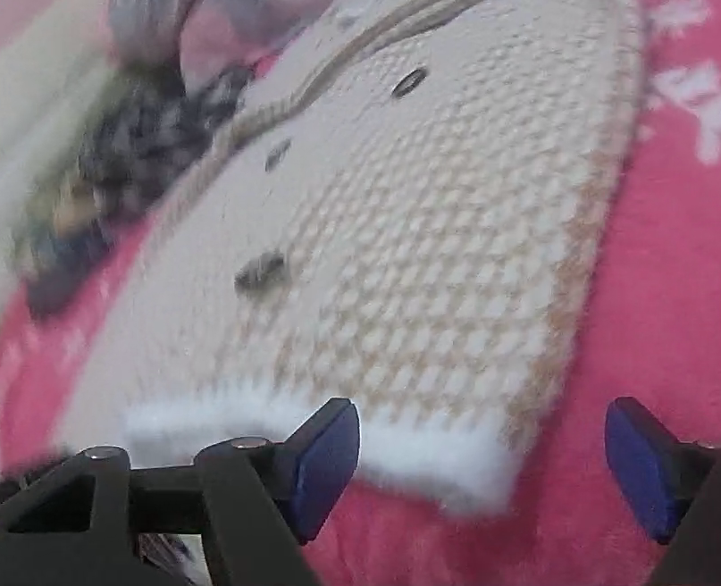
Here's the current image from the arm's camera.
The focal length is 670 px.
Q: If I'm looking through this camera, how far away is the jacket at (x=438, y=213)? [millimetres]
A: 263 millimetres.
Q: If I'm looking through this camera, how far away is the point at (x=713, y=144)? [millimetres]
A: 183 millimetres.
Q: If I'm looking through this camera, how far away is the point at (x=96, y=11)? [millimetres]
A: 1443 millimetres.
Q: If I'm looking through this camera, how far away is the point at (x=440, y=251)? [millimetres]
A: 241 millimetres.
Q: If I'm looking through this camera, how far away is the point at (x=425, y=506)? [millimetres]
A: 185 millimetres.
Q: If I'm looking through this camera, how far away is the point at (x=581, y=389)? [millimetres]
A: 169 millimetres.
